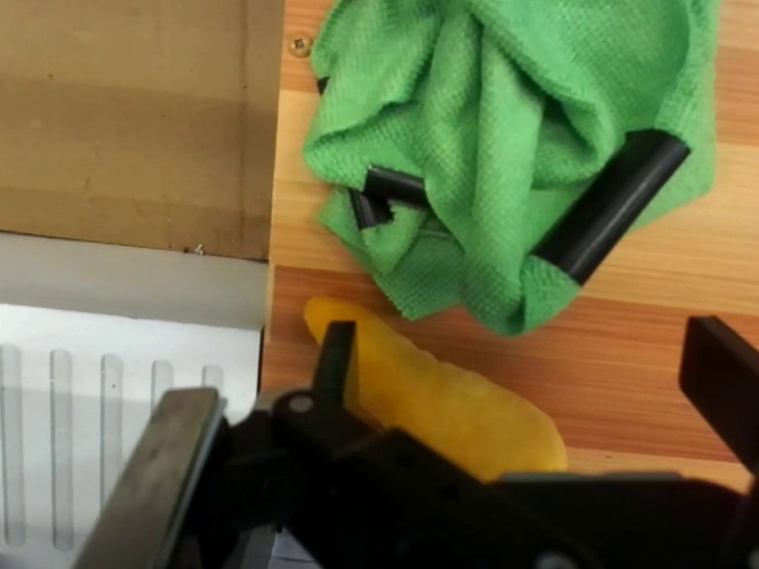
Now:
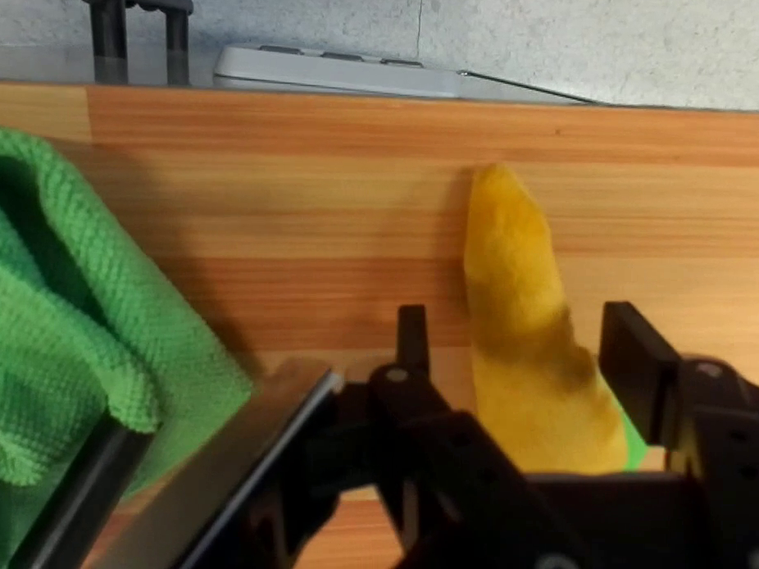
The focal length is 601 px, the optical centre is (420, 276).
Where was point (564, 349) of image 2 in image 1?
out of view
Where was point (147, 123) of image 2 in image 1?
out of view
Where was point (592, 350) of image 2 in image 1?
out of view
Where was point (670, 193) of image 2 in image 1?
out of view
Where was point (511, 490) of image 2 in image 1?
on the gripper
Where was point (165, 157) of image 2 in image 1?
out of view
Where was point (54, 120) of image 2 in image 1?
out of view
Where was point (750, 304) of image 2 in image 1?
out of view
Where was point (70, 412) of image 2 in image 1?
[632, 133]
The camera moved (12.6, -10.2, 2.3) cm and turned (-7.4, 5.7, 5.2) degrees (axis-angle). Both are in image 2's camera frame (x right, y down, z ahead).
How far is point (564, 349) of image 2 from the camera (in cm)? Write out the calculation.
In image 1: out of view, so can't triangulate
Estimated depth ~ 15.8 cm
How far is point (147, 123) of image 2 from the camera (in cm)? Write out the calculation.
In image 1: out of view, so can't triangulate
Estimated depth ~ 15.4 cm
